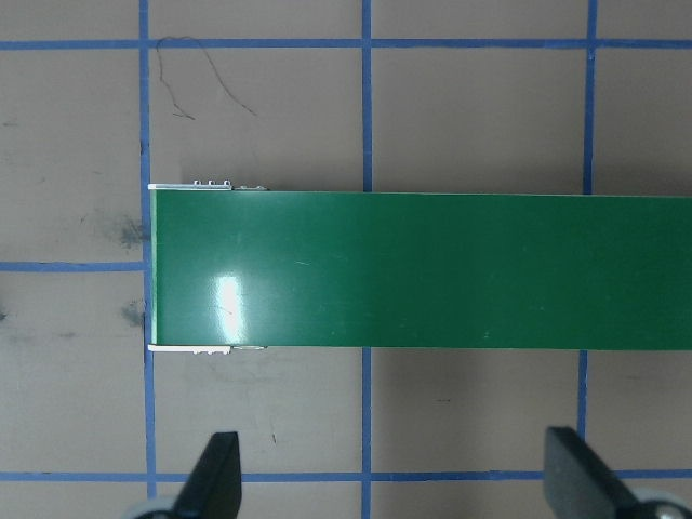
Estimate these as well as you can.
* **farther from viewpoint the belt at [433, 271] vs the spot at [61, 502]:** spot at [61, 502]
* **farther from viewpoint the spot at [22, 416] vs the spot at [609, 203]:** spot at [22, 416]
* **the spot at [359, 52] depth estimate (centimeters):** 54
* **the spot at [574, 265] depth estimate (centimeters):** 48
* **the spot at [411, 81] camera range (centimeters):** 54
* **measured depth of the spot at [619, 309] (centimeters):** 49
